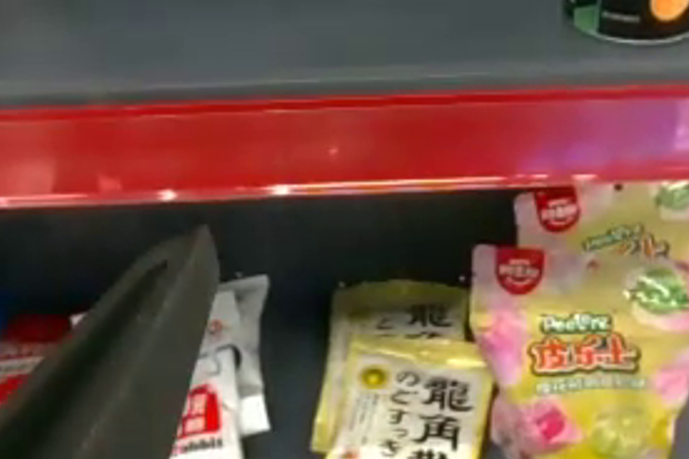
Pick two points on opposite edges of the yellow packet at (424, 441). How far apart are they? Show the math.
Actual span ≈ 11.9 cm
Edge pixels: (339, 429), (479, 450)
Span in pixels = √((479 - 339)² + (450 - 429)²) = 142 px
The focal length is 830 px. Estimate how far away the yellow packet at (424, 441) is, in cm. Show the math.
Distance from the camera = focal length · actual span / span in pixels = 830 · 11.9 / 142 = 69.6 cm
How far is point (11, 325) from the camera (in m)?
0.807
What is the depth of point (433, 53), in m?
0.347
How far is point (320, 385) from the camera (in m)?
0.753
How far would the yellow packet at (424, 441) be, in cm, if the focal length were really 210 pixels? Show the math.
Distance from the camera = focal length · actual span / span in pixels = 210 · 11.9 / 142 = 17.6 cm
